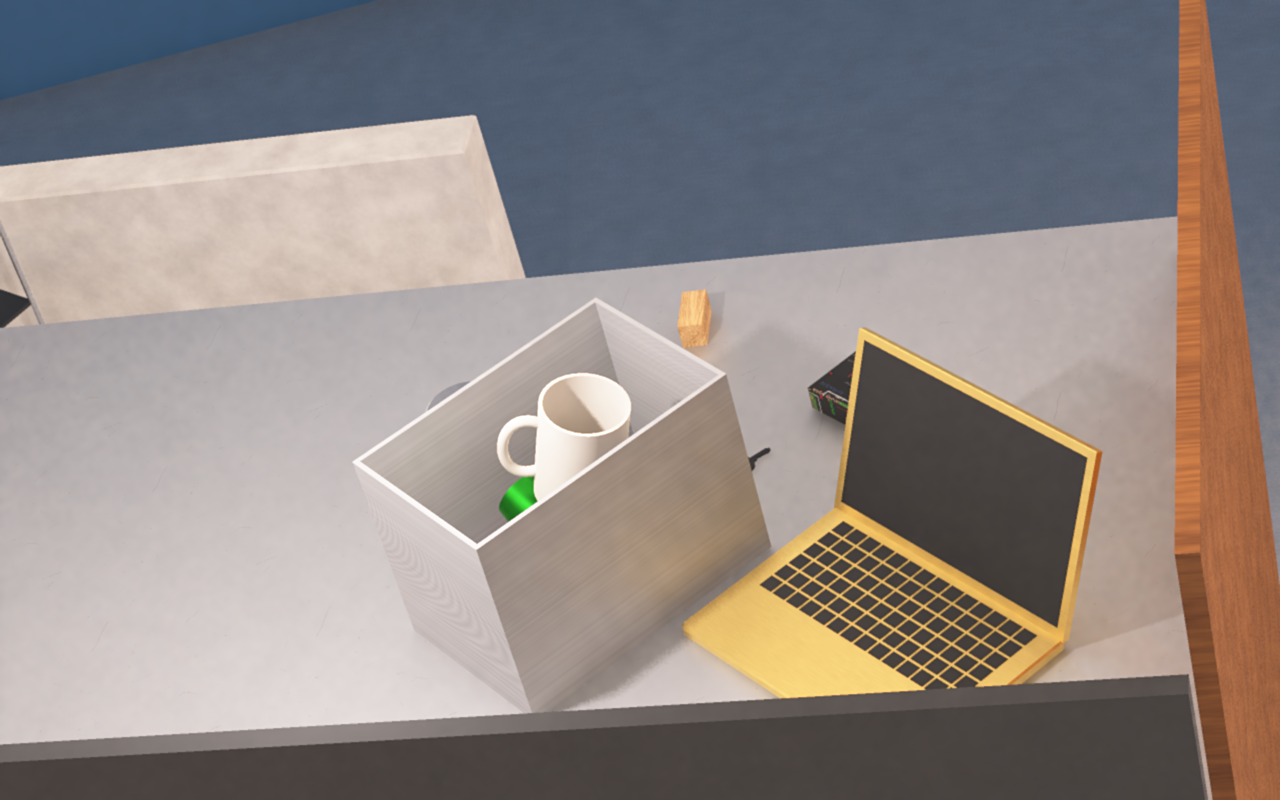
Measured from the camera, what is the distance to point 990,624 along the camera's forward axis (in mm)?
2861

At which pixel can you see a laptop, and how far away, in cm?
(919, 546), 295.1 cm

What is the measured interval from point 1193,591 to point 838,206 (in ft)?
7.548

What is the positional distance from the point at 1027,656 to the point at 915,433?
9.67 inches

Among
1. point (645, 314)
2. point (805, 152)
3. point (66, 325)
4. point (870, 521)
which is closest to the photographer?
point (870, 521)

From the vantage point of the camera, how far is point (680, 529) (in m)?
2.939

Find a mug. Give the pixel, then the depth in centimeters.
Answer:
(570,429), 295.0 centimeters

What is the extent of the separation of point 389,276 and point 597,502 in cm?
143.5

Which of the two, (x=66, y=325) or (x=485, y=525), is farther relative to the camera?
(x=66, y=325)

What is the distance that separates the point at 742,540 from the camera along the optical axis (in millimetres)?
3001

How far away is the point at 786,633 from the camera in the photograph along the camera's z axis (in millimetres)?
2914

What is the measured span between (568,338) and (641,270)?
42.1cm

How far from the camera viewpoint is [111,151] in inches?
209.48

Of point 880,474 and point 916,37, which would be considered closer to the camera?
point 880,474

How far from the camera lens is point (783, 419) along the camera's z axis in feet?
10.425

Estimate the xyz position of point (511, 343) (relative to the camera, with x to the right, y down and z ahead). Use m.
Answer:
(-0.140, -0.061, 3.381)

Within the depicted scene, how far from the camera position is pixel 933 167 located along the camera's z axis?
4751 mm

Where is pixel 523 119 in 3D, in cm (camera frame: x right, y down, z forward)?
(-19.2, -46.1, 511.1)

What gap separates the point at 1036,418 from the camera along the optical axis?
280.5 centimetres
